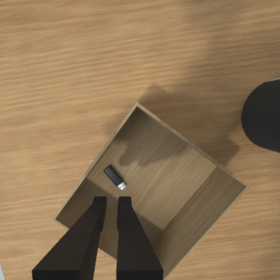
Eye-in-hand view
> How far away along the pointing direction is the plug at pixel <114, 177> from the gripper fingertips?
~48 mm
